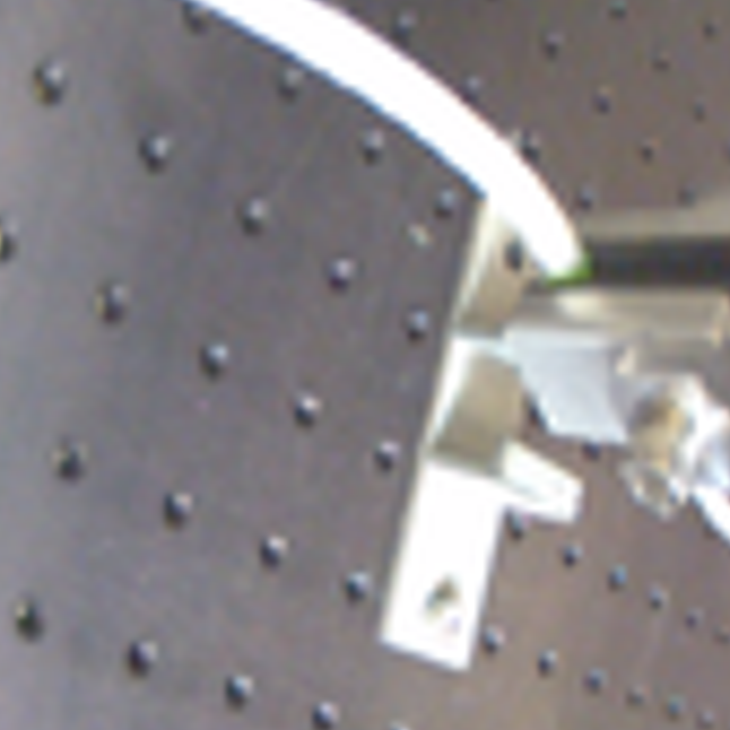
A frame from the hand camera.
In this photo, does the fixture at (473, 482) lie less than 0.1 m from the point the shot was taken from? Reply YES or NO. NO
So how far away from us is the surface at (482, 595) in this picture? (in meters) Leave out the unit. 0.242
The surface at (117, 325) — depth? (in meters) Leave out the unit. 0.178
When you look at this picture and think about how far things are from the camera, which would you say is nearer, the surface at (230, 325) or the surface at (386, 690)? surface at (230, 325)
Depth reading at the surface at (334, 647)? (in meters) Leave out the unit. 0.212
What distance is the surface at (612, 708) from the camera at? (in meters) Leave out the unit. 0.280
the surface at (325, 325) further than 0.5 m from cam
Reply YES or NO. NO
